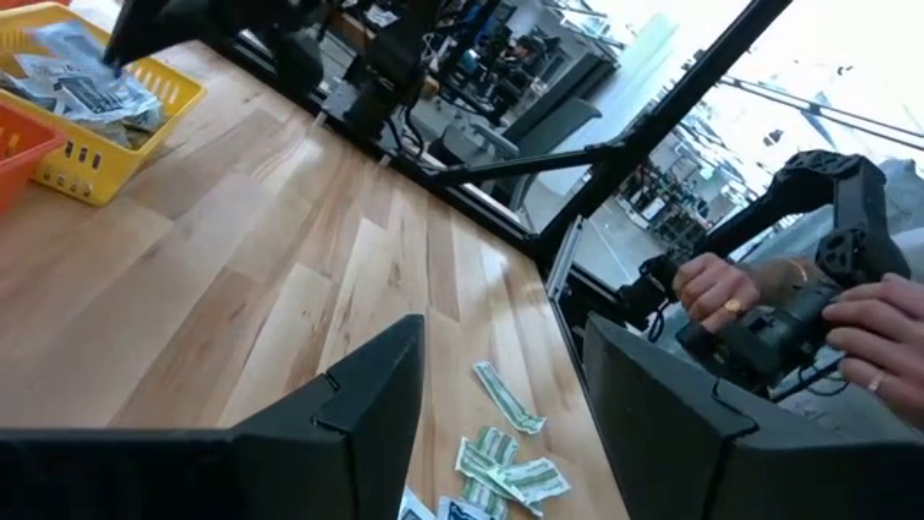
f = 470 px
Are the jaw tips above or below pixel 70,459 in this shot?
above
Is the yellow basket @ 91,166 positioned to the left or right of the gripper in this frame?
left
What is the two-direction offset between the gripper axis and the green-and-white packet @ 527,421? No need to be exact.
2 in to the right; 9 in down
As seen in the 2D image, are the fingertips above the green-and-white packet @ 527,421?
yes
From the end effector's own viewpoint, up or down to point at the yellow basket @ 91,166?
up
